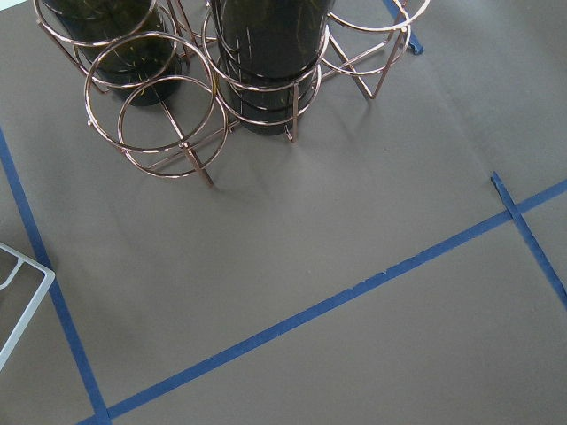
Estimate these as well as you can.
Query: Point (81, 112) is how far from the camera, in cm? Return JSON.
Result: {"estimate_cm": 39.0}
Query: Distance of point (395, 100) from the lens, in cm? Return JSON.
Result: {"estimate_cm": 39.8}
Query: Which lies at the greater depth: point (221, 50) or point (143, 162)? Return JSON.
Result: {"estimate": "point (143, 162)"}
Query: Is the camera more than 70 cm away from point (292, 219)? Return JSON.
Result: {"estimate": false}
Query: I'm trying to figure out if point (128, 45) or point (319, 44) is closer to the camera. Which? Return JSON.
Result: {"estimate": "point (319, 44)"}
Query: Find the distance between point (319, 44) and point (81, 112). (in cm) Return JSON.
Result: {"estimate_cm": 24.9}
